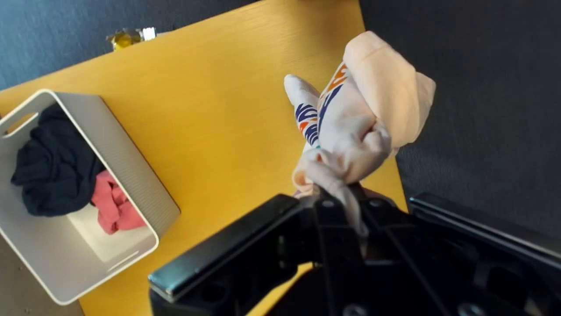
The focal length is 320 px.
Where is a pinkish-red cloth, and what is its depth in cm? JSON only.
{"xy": [115, 206], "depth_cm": 73.9}
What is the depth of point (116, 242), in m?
0.817
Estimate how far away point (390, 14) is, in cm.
145.2
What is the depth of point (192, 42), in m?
0.743
